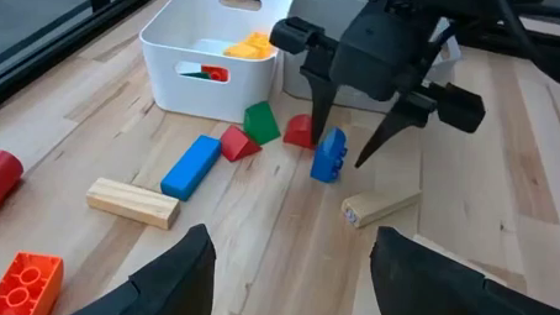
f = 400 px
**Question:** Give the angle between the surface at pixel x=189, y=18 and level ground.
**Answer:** 87°.

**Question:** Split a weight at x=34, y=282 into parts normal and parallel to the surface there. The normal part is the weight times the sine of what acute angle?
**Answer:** 82°.

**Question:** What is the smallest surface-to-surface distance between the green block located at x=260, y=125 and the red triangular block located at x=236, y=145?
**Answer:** 13 mm.

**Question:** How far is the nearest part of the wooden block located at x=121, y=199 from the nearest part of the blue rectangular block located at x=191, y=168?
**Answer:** 13 mm.

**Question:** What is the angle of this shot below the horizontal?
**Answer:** 41°.

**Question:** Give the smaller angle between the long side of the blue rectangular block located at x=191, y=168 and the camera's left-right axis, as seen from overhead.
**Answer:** 69°.

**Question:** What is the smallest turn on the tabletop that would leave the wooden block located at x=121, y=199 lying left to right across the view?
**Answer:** 14°.

